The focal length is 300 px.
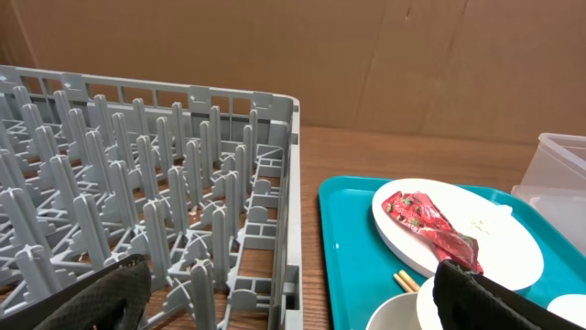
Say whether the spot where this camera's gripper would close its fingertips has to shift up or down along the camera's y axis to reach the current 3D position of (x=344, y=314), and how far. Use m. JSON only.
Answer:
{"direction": "down", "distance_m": 0.096}

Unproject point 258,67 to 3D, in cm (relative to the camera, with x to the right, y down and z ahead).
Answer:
(-6.5, -18.3, 55.2)

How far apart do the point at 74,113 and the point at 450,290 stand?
426 millimetres

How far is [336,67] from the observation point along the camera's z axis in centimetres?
55.5

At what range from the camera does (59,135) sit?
1.425 ft

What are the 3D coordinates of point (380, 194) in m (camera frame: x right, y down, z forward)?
(0.112, 0.037, 0.385)

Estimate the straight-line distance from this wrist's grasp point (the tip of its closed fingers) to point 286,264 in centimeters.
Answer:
9.2

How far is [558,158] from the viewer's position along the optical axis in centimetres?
36.9

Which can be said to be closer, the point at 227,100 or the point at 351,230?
the point at 351,230

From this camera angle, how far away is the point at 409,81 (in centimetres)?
57.3

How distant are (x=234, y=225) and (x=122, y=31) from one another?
17.18 inches

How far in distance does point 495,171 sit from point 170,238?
0.545 m

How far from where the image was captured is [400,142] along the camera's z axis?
59.6 centimetres

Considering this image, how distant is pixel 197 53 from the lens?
0.535 m

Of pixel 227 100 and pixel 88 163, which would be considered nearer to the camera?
pixel 88 163

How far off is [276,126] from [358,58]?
216mm

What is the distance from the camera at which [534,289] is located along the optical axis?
12.13 inches

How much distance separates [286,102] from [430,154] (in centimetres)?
30.4

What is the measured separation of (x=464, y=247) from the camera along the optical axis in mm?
299

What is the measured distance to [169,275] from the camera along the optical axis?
26.1 centimetres

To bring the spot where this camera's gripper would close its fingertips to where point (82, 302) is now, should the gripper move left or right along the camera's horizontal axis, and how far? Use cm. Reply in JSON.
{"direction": "left", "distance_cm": 4.6}

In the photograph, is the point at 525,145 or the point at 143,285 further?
the point at 525,145

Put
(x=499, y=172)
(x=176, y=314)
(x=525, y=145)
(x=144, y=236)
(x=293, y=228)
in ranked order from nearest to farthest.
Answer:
(x=293, y=228) → (x=176, y=314) → (x=144, y=236) → (x=499, y=172) → (x=525, y=145)

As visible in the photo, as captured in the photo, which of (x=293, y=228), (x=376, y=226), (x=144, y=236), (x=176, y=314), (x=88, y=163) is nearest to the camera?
(x=293, y=228)

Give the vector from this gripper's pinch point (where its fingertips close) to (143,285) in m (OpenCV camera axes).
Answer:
(-0.046, 0.003, -0.004)

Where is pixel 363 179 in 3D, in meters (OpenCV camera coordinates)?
(0.100, 0.019, 0.428)

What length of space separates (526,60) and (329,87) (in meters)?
0.377
